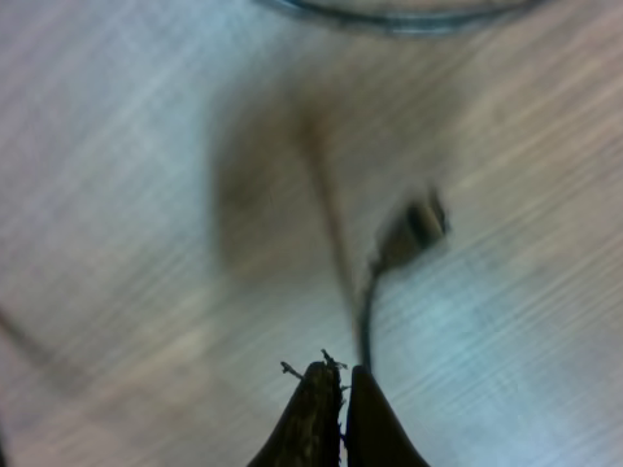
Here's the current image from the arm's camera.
Prompt: How far from the camera would you say the spot at (0, 203) is?
A. 0.14 meters
B. 0.62 meters
C. 0.29 meters
Response: A.

Prompt: Please verify whether the lens is less than 0.4 meters from the spot at (214, 341).
A. No
B. Yes
Response: B.

Prompt: If I'm looking through this camera, how far away is the spot at (364, 363)?
A. 0.11 meters
B. 0.16 meters
C. 0.25 meters
Response: B.

Prompt: Depth to the spot at (622, 283), please.
A. 0.16 meters
B. 0.10 meters
Response: A.

Prompt: please estimate depth for the spot at (464, 77)
A. 0.03 meters
B. 0.13 meters
C. 0.05 meters
D. 0.08 meters
Response: B.

Prompt: Check: the spot at (56, 283) nearer than 0.09 meters to camera?
A. No
B. Yes
Response: A.

